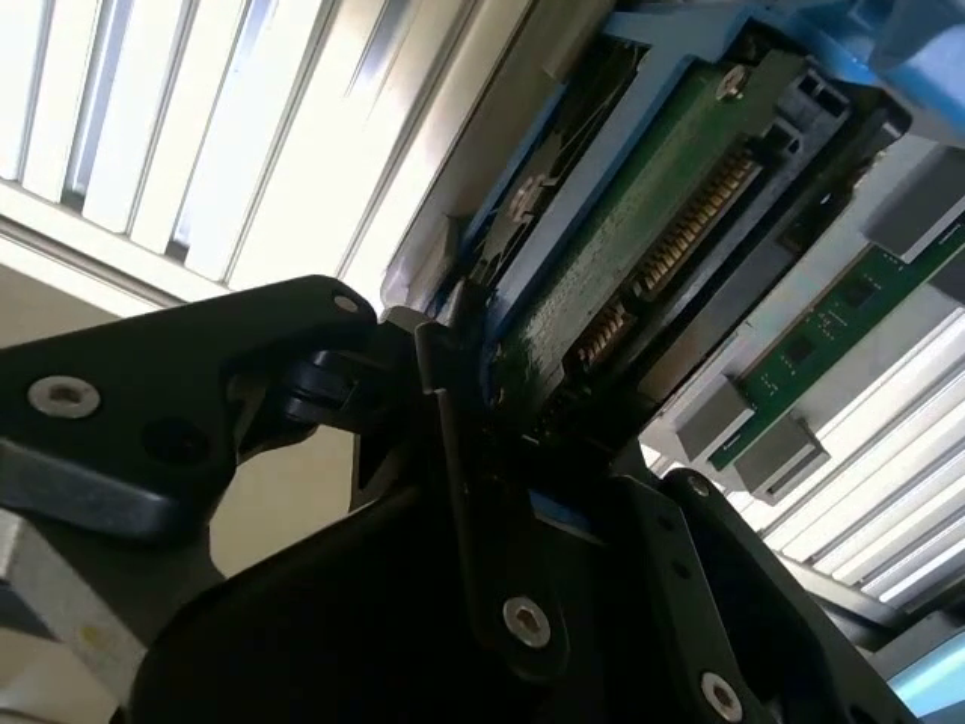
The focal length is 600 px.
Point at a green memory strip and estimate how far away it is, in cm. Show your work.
Location: (879, 282)
Edge pixels: (809, 312), (846, 352)
Span in pixels = sqrt((846 - 809)^2 + (352 - 312)^2) = 54 px
Real span ≈ 2.1 cm
Depth = focal length * real span / span in pixels = 600 * 2.1 / 54 = 23.3 cm
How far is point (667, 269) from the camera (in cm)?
9.7
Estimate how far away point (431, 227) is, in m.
0.225
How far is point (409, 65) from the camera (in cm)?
20.1
